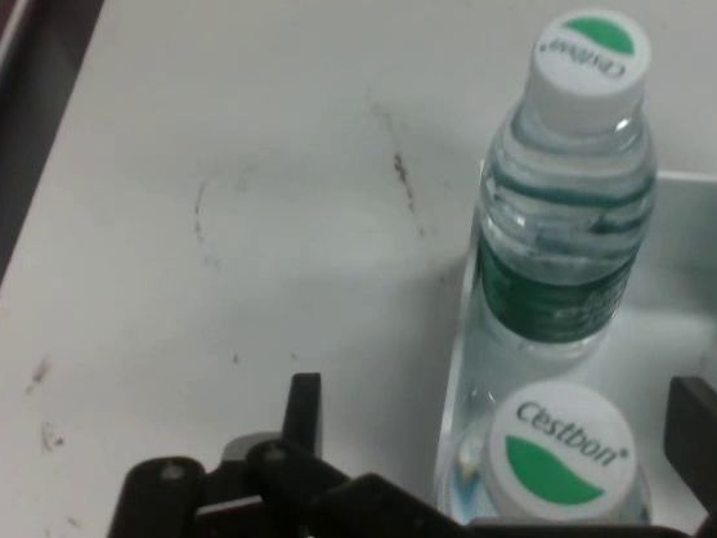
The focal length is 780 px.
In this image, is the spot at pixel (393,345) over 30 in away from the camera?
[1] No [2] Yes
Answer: 1
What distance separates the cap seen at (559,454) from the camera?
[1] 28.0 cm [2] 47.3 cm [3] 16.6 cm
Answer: 3
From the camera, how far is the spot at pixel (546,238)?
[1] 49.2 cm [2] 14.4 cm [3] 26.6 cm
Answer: 3
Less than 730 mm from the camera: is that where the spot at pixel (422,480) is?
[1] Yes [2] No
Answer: 1
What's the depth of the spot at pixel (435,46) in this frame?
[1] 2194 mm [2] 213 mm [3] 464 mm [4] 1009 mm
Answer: 3
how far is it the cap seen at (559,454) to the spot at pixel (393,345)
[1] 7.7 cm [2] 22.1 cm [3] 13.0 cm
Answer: 2
